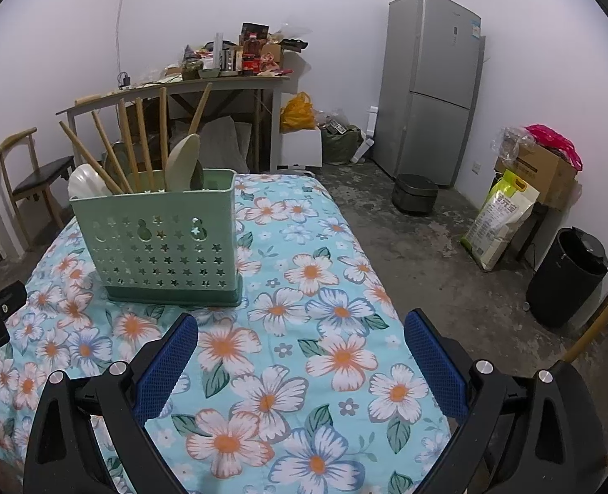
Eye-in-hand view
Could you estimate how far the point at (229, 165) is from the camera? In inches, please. Approximately 59.4 inches.
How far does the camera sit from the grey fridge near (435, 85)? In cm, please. 141.4 centimetres, roughly.
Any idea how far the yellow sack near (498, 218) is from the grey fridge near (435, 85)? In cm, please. roughly 109.8 centimetres
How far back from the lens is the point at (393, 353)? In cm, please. The depth is 24.1 centimetres.
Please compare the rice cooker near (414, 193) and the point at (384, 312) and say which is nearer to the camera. Should be the point at (384, 312).
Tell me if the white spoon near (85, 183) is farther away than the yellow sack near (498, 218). no
